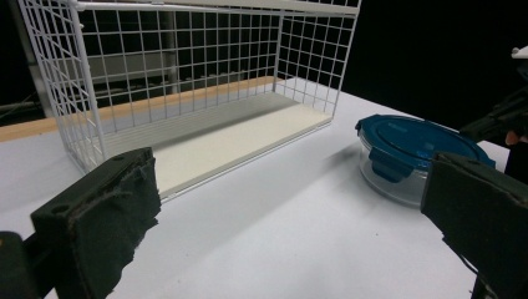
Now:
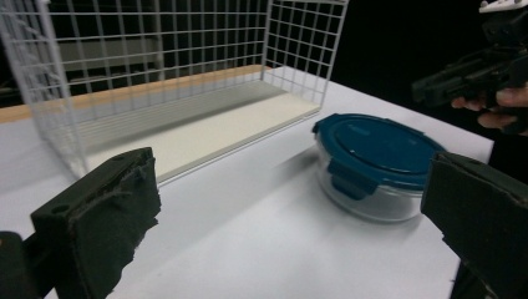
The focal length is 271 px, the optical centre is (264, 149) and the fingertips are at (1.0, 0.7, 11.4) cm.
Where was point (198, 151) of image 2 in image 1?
[215, 161]
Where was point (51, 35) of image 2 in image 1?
[83, 54]
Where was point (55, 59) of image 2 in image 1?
[85, 76]
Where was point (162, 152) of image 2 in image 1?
[180, 162]
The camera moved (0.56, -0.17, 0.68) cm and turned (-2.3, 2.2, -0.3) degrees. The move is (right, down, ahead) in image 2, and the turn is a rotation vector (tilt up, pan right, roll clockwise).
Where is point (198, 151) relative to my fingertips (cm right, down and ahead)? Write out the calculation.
Same point in image 1: (215, 161)
Lens distortion: small
With the camera's turn undone = (215, 161) rotated by (2.3, -2.2, 0.3) degrees = (204, 150)
Shift in x = 204 − 198 = 6 px, too small to triangulate
Depth ≈ 33.5 cm
Right of the camera = (x − centre x) × depth / focal length = (198 − 264) × 33.5 / 271 = -8.2 cm
Down from the camera = (y − centre y) × depth / focal length = (151 − 149) × 33.5 / 271 = 0.2 cm
From the fingertips = (right, down, depth) − fingertips = (-8.2, 0.2, 33.5) − (1.0, 0.7, 11.4) = (-9.2, -0.5, 22.1) cm
Between the fingers? no
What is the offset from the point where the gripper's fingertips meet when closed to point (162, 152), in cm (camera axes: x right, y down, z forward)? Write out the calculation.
Same point in image 1: (180, 162)
Lens distortion: small
With the camera's turn undone = (180, 162) rotated by (2.3, -2.2, 0.3) degrees = (169, 151)
Shift in x = 169 − 162 = 7 px, too small to triangulate
Depth ≈ 32.1 cm
Right of the camera = (x − centre x) × depth / focal length = (162 − 264) × 32.1 / 271 = -12.1 cm
Down from the camera = (y − centre y) × depth / focal length = (152 − 149) × 32.1 / 271 = 0.4 cm
From the fingertips = (right, down, depth) − fingertips = (-12.1, 0.4, 32.1) − (1.0, 0.7, 11.4) = (-13.1, -0.3, 20.7) cm
Between the fingers? no
